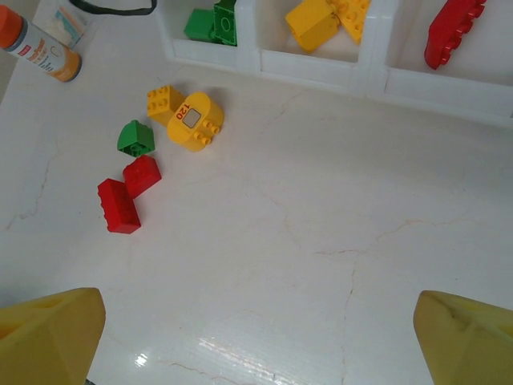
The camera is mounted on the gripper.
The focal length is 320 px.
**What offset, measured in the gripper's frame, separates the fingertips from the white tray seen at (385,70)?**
Right: 100 mm, up: 48 mm and forward: 196 mm.

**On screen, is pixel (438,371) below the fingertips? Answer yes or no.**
Yes.

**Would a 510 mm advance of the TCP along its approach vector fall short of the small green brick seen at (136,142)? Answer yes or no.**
No.

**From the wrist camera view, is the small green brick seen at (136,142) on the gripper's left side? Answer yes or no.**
Yes.

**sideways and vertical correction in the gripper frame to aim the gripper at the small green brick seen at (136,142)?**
Left: 142 mm and down: 40 mm.

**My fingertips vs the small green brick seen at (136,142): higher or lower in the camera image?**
Lower.

